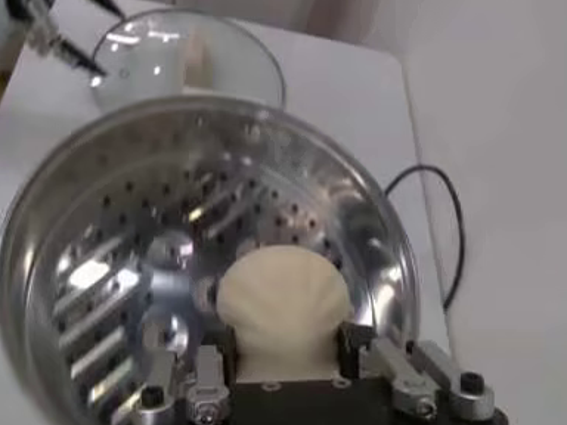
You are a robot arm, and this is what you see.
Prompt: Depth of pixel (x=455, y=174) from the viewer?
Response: Depth: 0.629 m.

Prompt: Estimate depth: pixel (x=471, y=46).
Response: Pixel (x=471, y=46) sits about 0.644 m away.

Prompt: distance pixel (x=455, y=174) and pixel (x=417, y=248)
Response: Around 0.107 m, point to point.

